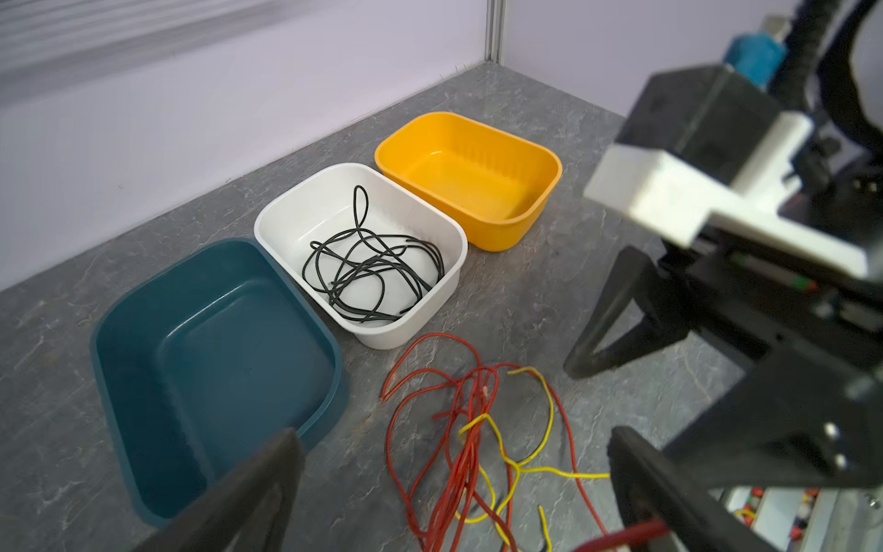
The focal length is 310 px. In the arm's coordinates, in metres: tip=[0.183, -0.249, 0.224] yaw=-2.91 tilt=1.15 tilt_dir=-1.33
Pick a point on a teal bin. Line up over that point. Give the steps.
Teal bin: at (216, 353)
Where the gripper would land: (450, 510)
Error right in the image ~ -0.257 m
Error up in the image ~ 0.137 m
Image right, in the arm's axes = (cos(yaw), sin(yaw)) = (cos(-2.91), sin(-2.91)) = (-0.973, -0.230)
Image up, in the arm's axes = (-sin(yaw), cos(yaw)) = (0.230, -0.973)
Move = error right * image right + error up * image up = -0.257 * (-0.973, -0.230) + 0.137 * (0.230, -0.973) = (0.282, -0.074) m
Goal = tip + move = (0.183, -0.249) + (0.282, -0.074) = (0.465, -0.323) m
Distance to move = sqrt(0.282**2 + (-0.074)**2) = 0.292 m
Lined up before moving (within 0.02 m)? 0.292 >= 0.02, so no
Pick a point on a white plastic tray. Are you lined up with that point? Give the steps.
White plastic tray: at (311, 211)
Where the gripper would land: (450, 510)
Error right in the image ~ -0.187 m
Error up in the image ~ 0.315 m
Image right, in the arm's axes = (cos(yaw), sin(yaw)) = (cos(-2.91), sin(-2.91)) = (-0.973, -0.230)
Image up, in the arm's axes = (-sin(yaw), cos(yaw)) = (0.230, -0.973)
Move = error right * image right + error up * image up = -0.187 * (-0.973, -0.230) + 0.315 * (0.230, -0.973) = (0.254, -0.263) m
Goal = tip + move = (0.183, -0.249) + (0.254, -0.263) = (0.437, -0.512) m
Distance to move = sqrt(0.254**2 + (-0.263)**2) = 0.366 m
Lined up (within 0.02 m)? 0.366 >= 0.02, so no
